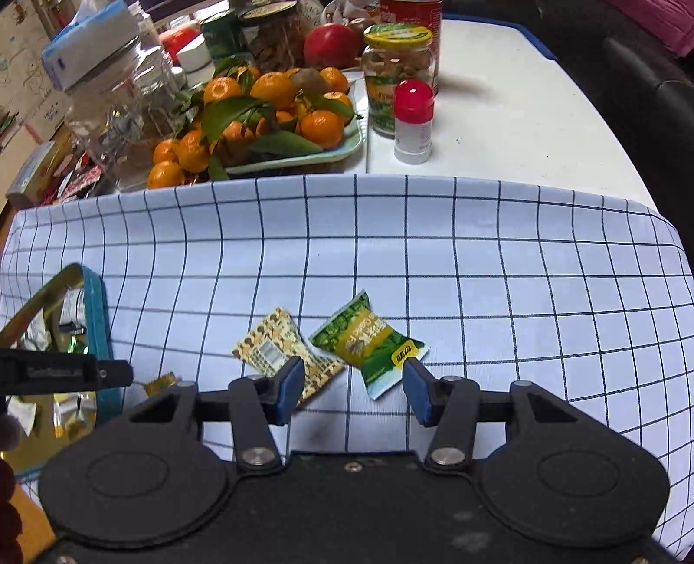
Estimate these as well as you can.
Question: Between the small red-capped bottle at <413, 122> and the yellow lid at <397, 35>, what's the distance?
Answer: Somewhere around 91mm.

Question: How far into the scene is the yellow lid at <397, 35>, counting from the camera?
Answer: Approximately 236mm.

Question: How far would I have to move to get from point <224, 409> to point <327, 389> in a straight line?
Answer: I'd say 146mm.

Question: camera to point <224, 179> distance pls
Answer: 268mm from the camera.

